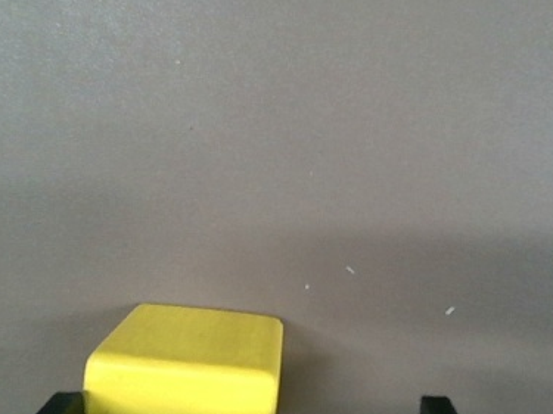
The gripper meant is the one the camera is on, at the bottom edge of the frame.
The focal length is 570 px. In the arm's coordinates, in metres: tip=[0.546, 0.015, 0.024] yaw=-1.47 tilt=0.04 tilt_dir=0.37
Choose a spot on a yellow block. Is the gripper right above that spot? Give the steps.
Yellow block: pixel (182, 380)
Spot straight below the gripper: (257, 410)
Offset right in the image ≈ -0.017 m
Offset up in the image ≈ 0.016 m
Image right, in the arm's axes = (cos(yaw), sin(yaw)) = (cos(-1.47), sin(-1.47)) = (0.101, -0.995)
Image up, in the arm's axes = (-sin(yaw), cos(yaw)) = (0.995, 0.101)
Move = offset right · image right + offset up · image up = -0.017 · (0.101, -0.995) + 0.016 · (0.995, 0.101) = (0.014, 0.019) m
Goal = tip + move = (0.546, 0.015) + (0.014, 0.019) = (0.560, 0.034) m
Distance to move = √(0.014² + 0.019²) = 0.024 m
Lined up (within 0.02 m)? 0.024 ≥ 0.02, so no
